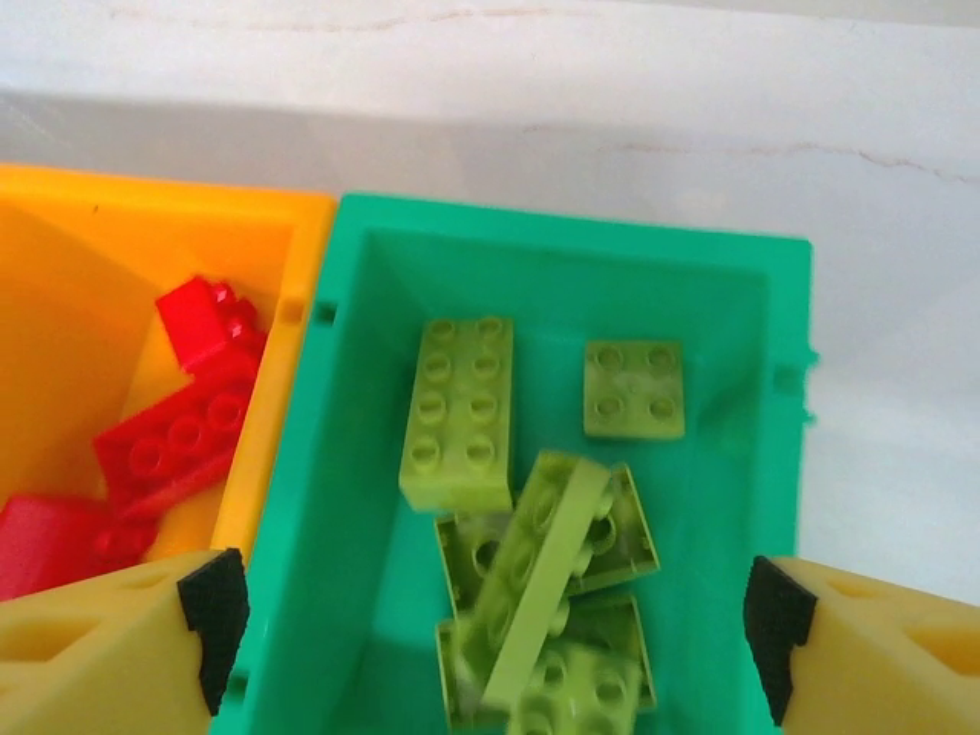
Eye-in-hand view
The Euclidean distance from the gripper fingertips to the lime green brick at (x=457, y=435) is nine centimetres.
